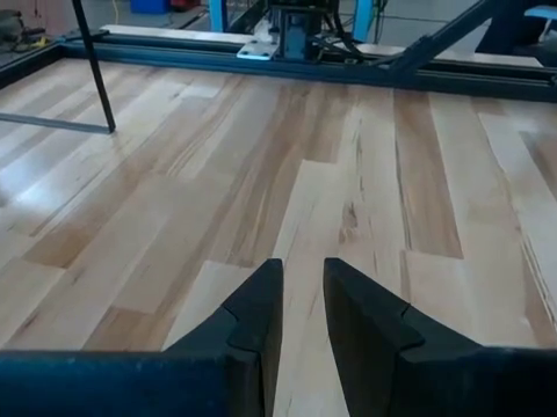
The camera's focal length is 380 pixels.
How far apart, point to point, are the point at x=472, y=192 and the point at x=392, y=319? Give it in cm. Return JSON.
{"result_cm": 30.1}

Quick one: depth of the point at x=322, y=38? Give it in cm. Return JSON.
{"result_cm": 50.9}

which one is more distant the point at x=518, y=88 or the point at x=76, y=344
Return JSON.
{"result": "point at x=518, y=88"}

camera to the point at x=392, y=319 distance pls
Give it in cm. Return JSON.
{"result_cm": 6.9}

